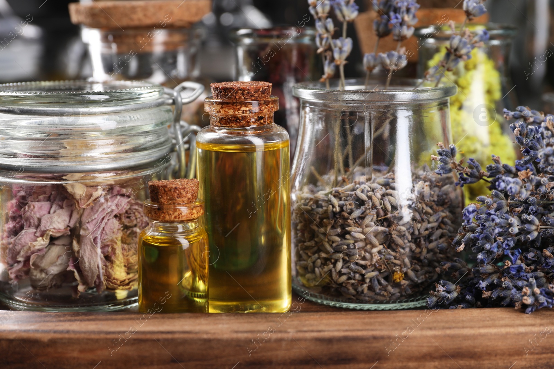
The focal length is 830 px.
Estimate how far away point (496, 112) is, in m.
0.355
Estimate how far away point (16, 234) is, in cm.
29.4
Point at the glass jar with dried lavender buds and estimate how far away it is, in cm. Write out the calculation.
Pixel: (372, 193)
Edge pixels: (365, 308), (378, 81)
Span in the image = sqrt((378 - 365)^2 + (308 - 81)^2) = 227 px
Physical span: about 8.2 cm
Distance from the camera = focal length * physical span / span in the image = 830 * 8.2 / 227 = 30.0 cm
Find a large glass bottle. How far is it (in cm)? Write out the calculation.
Pixel: (246, 200)
Edge pixels: (240, 82), (253, 311)
Span in the image = sqrt((253 - 240)^2 + (311 - 82)^2) = 229 px
Physical span: about 8.0 cm
Distance from the camera = focal length * physical span / span in the image = 830 * 8.0 / 229 = 29.0 cm
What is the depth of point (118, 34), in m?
0.399
